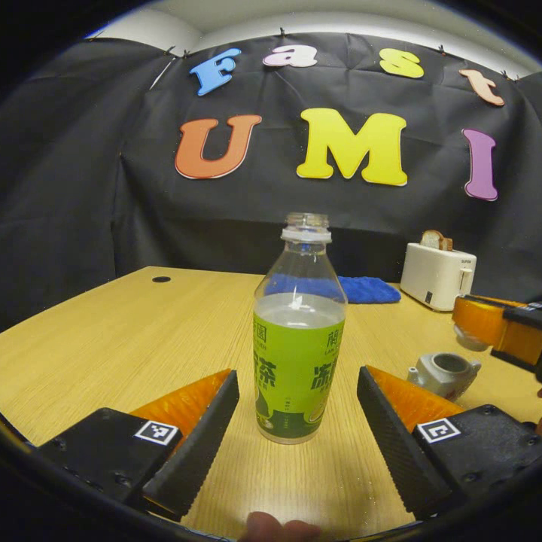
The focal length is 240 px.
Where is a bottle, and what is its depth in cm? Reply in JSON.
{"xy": [300, 296], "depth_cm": 12.5}
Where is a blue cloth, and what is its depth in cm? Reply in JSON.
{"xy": [367, 290], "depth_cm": 54.3}
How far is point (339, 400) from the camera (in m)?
0.212
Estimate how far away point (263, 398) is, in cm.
14.4
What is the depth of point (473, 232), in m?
0.628
